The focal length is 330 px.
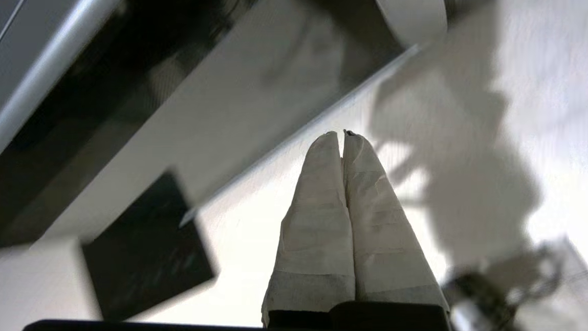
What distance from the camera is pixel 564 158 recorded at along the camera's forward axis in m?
0.269

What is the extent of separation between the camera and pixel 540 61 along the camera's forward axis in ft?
0.898

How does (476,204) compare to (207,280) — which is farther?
(207,280)

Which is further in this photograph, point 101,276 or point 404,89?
point 101,276

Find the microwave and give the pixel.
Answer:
(133, 105)

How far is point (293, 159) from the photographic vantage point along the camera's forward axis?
0.410m

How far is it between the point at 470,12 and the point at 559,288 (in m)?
0.263

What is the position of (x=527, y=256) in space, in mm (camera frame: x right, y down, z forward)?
(212, 83, 288)

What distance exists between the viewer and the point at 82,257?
2.263 ft

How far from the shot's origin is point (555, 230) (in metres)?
0.276

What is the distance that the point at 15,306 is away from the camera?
2.864ft

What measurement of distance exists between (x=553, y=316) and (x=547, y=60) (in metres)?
0.226

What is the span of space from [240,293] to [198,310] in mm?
95

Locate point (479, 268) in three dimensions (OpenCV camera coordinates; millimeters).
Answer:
(178, 99, 308)

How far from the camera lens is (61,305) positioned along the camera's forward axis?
74.4cm

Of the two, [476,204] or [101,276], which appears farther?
[101,276]

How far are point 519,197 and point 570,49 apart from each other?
0.131m

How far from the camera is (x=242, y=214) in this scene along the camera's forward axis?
1.488 feet
